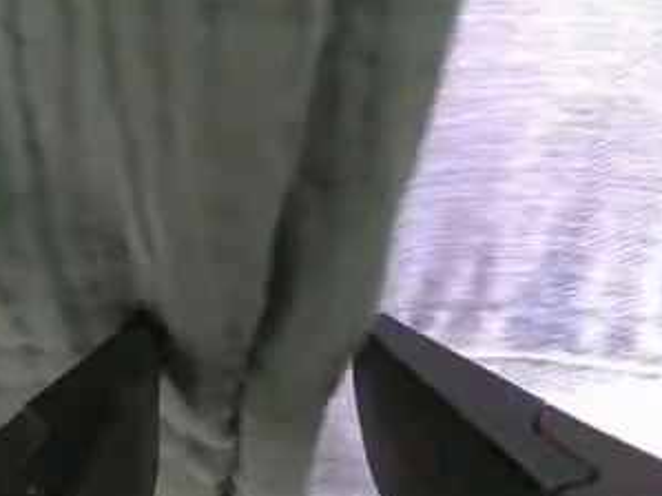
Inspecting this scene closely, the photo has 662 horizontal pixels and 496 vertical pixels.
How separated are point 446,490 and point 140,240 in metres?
0.048

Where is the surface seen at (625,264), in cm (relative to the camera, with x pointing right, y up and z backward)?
(4.4, -0.2, -12.2)

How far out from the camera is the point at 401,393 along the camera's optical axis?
0.288 feet

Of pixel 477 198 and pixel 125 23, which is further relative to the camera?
pixel 477 198

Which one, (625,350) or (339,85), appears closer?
(339,85)

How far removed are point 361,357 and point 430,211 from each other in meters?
0.027

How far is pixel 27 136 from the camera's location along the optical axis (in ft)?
0.282

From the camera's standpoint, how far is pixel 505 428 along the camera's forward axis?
7.3 centimetres

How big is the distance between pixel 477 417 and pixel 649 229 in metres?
0.059

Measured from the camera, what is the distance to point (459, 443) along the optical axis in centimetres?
7.5

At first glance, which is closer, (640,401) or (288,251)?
(288,251)

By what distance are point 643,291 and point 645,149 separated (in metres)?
0.025

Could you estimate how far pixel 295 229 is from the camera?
0.094 m

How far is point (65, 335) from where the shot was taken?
0.106m

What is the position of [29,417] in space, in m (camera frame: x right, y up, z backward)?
(-0.030, -0.017, -0.068)

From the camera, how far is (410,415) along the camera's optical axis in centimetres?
8.6

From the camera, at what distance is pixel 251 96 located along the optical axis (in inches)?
3.27

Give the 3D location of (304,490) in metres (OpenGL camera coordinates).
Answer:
(-0.005, -0.041, -0.123)

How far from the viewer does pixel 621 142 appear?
0.112m

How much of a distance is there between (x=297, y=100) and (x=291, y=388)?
44 mm

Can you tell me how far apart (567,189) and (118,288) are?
68 mm
